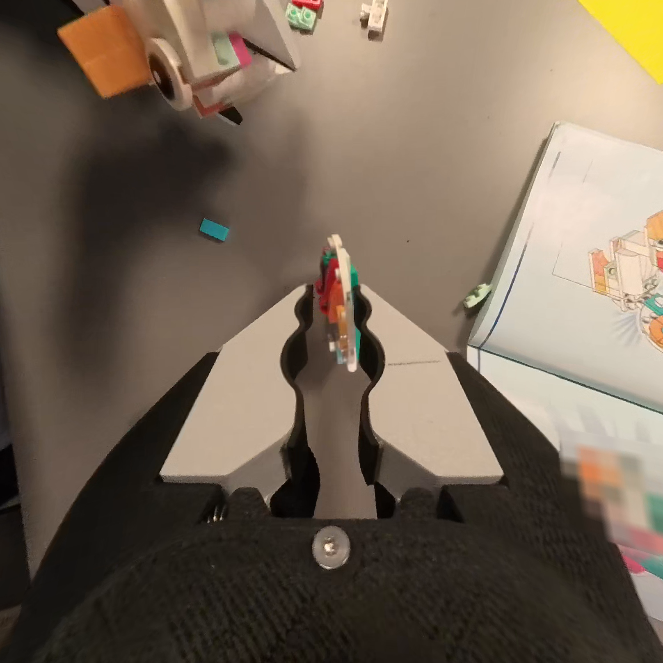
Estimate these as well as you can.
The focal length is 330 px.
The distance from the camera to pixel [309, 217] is 19 centimeters.
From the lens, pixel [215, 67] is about 9 centimeters away.
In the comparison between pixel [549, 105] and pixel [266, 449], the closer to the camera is pixel [266, 449].
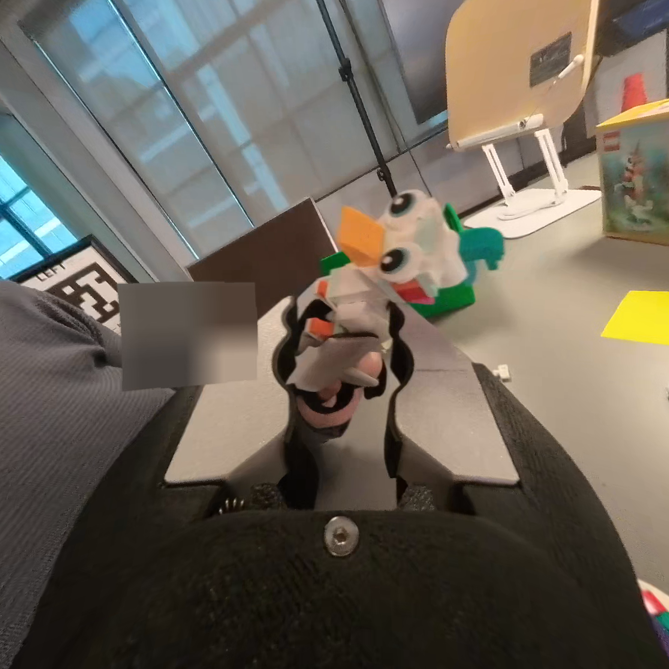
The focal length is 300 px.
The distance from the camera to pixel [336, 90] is 242 centimeters.
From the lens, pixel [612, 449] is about 21 centimeters away.
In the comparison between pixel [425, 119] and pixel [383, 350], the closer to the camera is pixel [383, 350].
